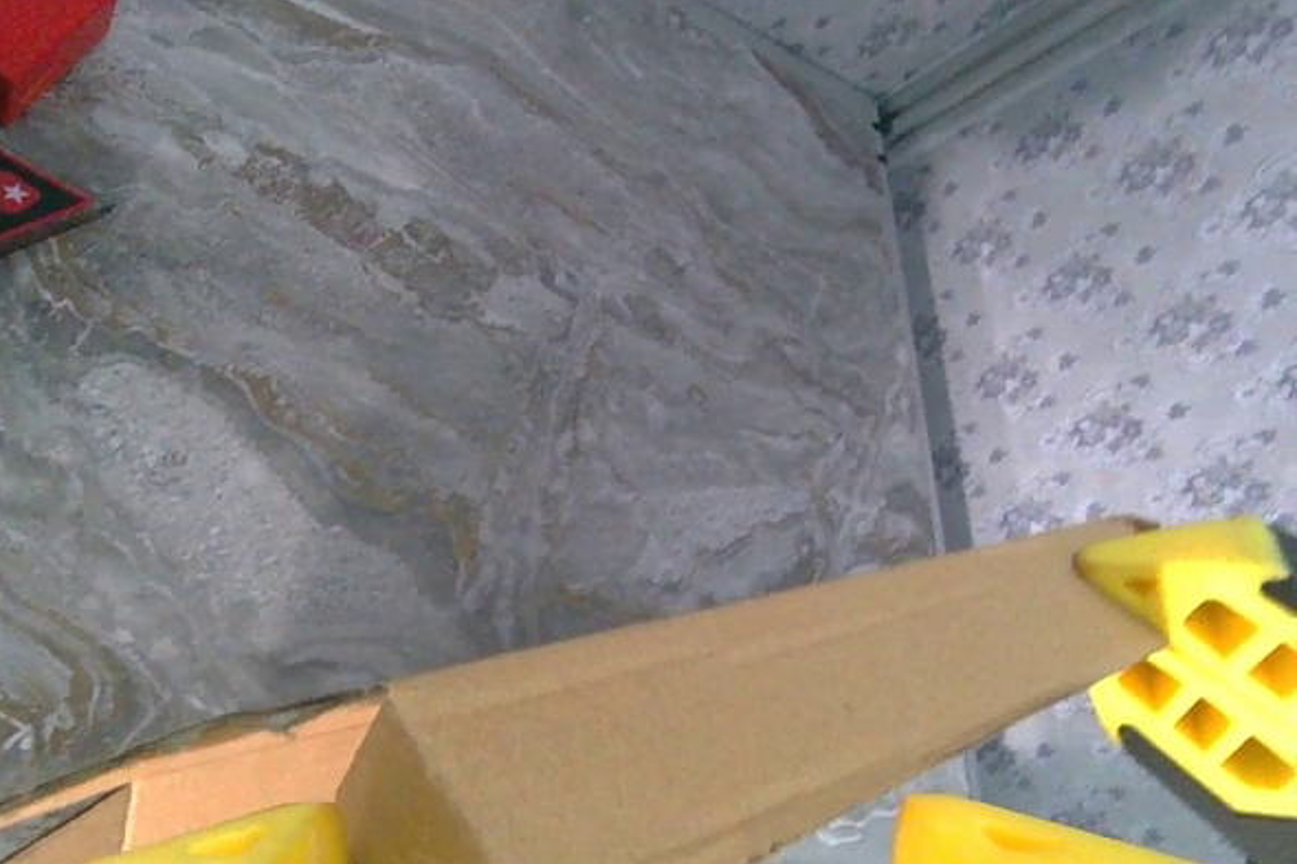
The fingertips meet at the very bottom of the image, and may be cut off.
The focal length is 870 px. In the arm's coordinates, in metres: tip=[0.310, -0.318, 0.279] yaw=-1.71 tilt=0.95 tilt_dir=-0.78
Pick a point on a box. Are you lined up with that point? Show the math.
Box: pixel (557, 807)
Where the gripper would land if lowered vertically: (616, 846)
Gap right in the picture ≈ -0.010 m
Gap up in the picture ≈ 0.005 m
Picture right, in the arm's axes = (cos(yaw), sin(yaw)) = (cos(-1.71), sin(-1.71)) = (-0.139, -0.990)
Picture up, in the arm's axes = (-sin(yaw), cos(yaw)) = (0.990, -0.139)
Move = gap right × picture right + gap up × picture up = -0.010 × (-0.139, -0.990) + 0.005 × (0.990, -0.139) = (0.006, 0.009) m
Target = tip + move = (0.310, -0.318) + (0.006, 0.009) = (0.316, -0.309) m
Length of the move = √(0.006² + 0.009²) = 0.011 m
Lined up (within 0.02 m)? 0.011 < 0.02, so yes
